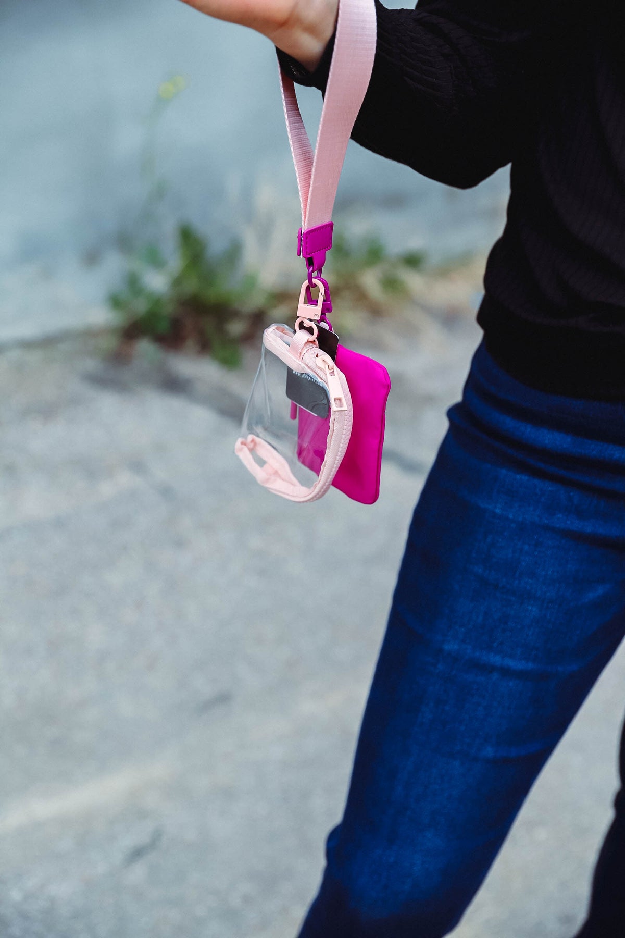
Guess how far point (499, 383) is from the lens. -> roughly 38.3 in
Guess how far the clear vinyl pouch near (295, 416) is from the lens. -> roughly 40.2 in
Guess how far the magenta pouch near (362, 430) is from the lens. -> roughly 38.5 in
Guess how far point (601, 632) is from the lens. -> roughly 38.9 in
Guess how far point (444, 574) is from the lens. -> roughly 38.8 in
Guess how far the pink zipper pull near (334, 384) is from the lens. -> roughly 37.2 in
